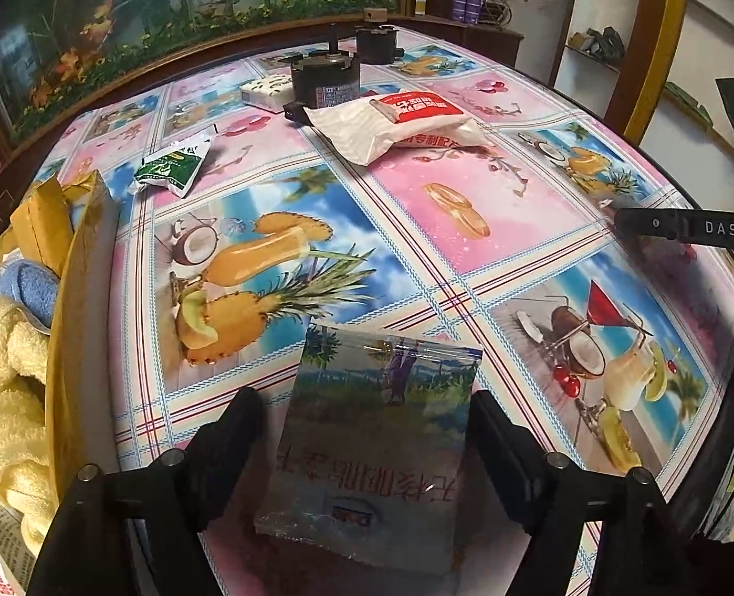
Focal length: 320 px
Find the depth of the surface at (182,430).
The surface at (182,430) sits about 0.109m away.
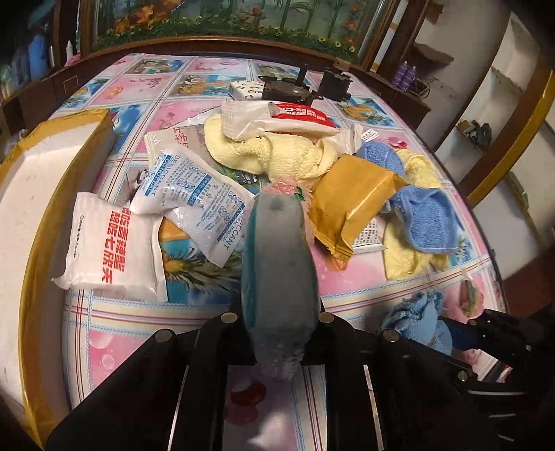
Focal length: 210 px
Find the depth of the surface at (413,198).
The surface at (413,198) sits about 0.161m away.
